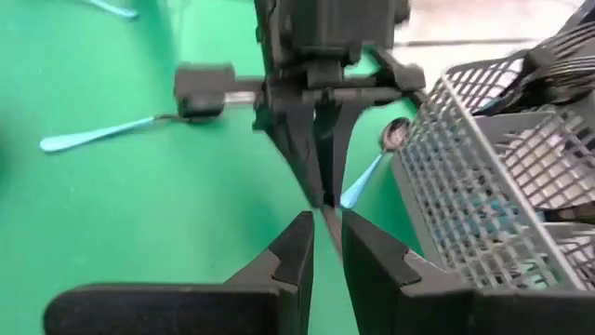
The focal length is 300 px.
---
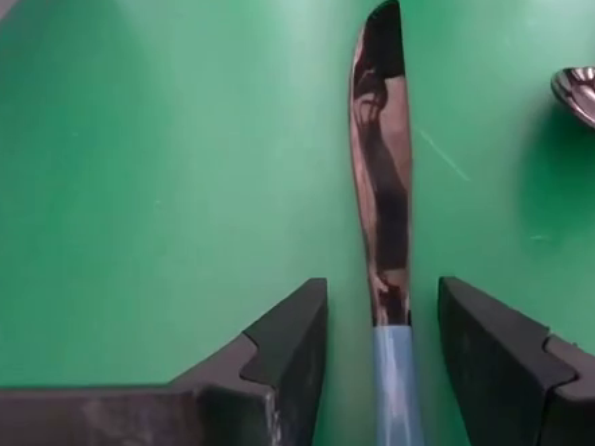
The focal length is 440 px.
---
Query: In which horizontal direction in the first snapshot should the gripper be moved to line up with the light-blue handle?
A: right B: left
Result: B
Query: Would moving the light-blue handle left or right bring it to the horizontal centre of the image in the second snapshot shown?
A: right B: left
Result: B
